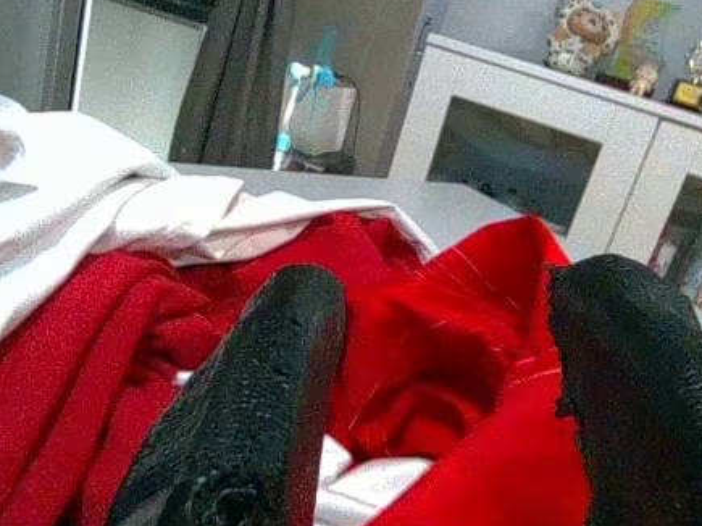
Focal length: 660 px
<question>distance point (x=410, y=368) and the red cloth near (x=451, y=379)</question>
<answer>0.6 inches or so.</answer>
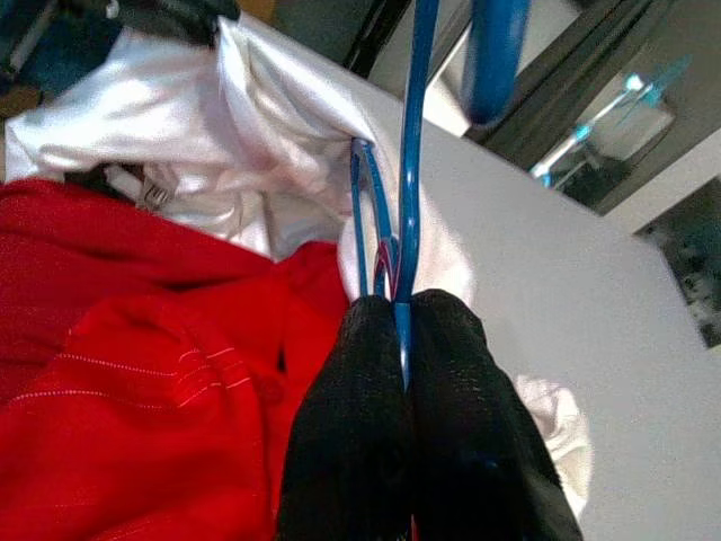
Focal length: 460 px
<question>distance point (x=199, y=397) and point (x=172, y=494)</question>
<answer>1.3 inches or so.</answer>
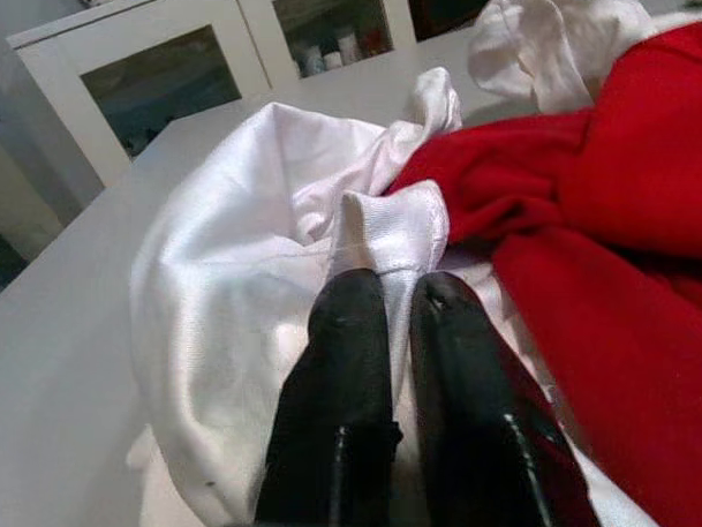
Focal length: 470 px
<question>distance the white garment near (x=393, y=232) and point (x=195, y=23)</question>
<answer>36.1 inches or so.</answer>
